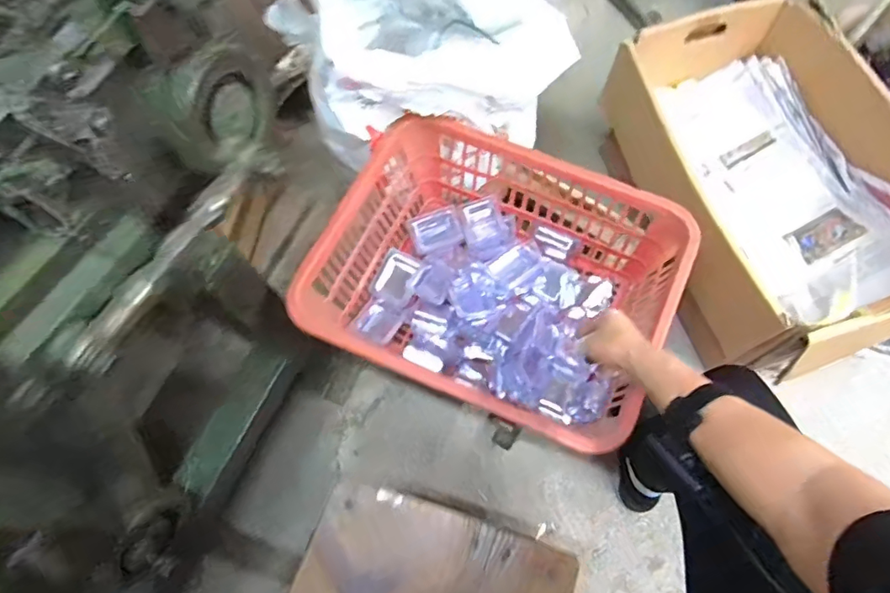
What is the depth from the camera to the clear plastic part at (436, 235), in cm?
86.1
